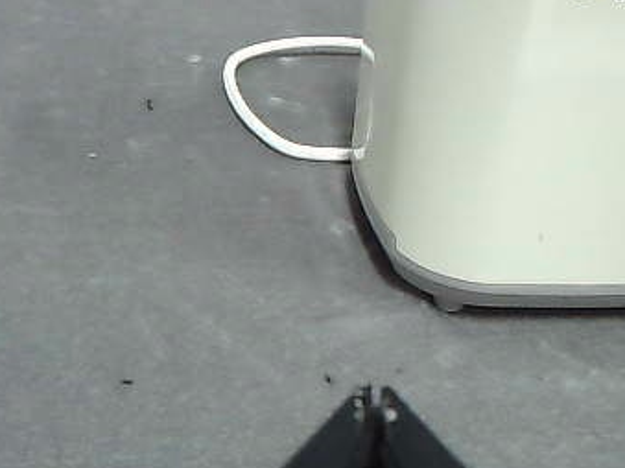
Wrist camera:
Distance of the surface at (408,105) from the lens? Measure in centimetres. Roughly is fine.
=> 32 cm.
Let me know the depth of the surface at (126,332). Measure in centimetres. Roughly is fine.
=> 34 cm.
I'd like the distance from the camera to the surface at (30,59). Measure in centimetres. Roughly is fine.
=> 57 cm.
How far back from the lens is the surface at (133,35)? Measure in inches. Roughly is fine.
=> 24 in.
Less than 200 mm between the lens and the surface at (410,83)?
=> No.
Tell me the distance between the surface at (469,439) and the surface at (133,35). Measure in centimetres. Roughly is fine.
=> 43 cm.
